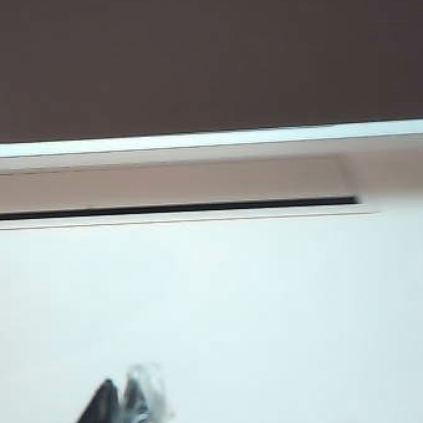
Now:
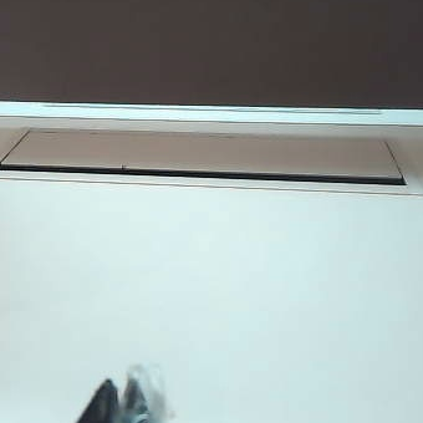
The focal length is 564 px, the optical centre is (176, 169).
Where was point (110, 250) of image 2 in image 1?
[86, 301]
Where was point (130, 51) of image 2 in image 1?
[86, 89]
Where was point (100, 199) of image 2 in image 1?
[71, 245]
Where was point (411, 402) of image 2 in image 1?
out of view
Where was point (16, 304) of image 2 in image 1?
[0, 369]
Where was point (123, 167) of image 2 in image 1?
[91, 207]
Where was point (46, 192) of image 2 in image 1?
[17, 242]
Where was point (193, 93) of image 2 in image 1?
[152, 124]
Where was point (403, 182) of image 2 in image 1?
[356, 200]
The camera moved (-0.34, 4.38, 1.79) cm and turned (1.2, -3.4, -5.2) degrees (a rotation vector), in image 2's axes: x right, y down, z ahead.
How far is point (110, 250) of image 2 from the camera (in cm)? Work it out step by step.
In image 1: (86, 301)
Lens distortion: small
With the camera's turn undone = (86, 301) rotated by (-1.2, 3.4, 5.2) degrees = (108, 305)
Shift in y = 305 - 250 = 55 px
Pixels from centre = 305 - 169 = 136 px
Depth = (focal length * move down - pixels from centre * move ahead) / shift = (564 * 4.38 - 136 * 1.79) / 55 = (2470.32 - 243.44) / 55 = 2226.88 / 55 = 40.5 cm
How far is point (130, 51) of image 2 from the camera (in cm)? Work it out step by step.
In image 1: (86, 89)
Lens distortion: small
With the camera's turn undone = (86, 89) rotated by (-1.2, 3.4, 5.2) degrees = (127, 95)
Shift in y = 95 - 51 = 44 px
Pixels from centre = 95 - 169 = -74 px
Depth = (focal length * move down - pixels from centre * move ahead) / shift = (564 * 4.38 - (-74) * 1.79) / 44 = (2470.32 - (-132.46)) / 44 = 2602.78 / 44 = 59.2 cm
